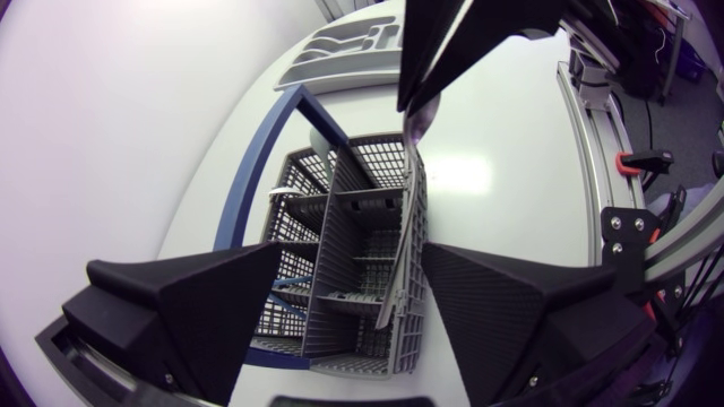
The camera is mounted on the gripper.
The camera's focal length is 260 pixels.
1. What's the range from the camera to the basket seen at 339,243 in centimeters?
I'd estimate 24.5 centimetres.
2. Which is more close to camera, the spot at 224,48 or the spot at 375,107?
Should be the spot at 375,107.
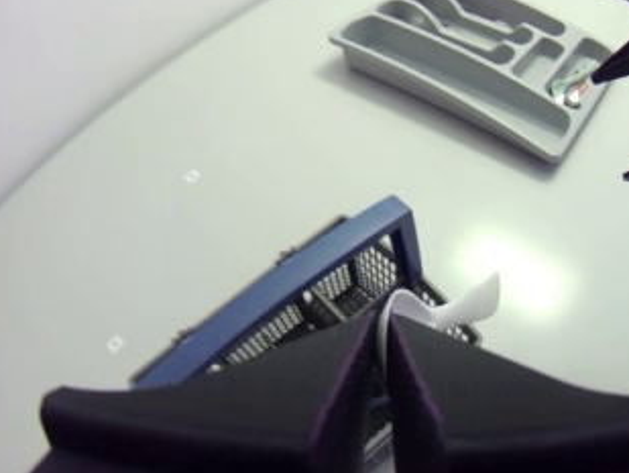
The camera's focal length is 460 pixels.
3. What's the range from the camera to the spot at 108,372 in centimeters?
I'd estimate 45.7 centimetres.
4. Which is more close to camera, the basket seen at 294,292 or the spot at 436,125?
Should be the basket seen at 294,292.
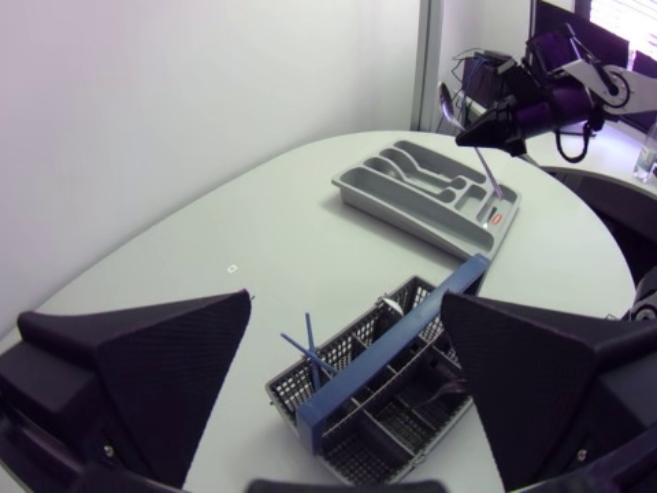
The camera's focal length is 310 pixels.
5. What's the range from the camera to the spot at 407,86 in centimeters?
I'd estimate 120.3 centimetres.
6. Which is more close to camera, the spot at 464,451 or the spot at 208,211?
Should be the spot at 464,451.
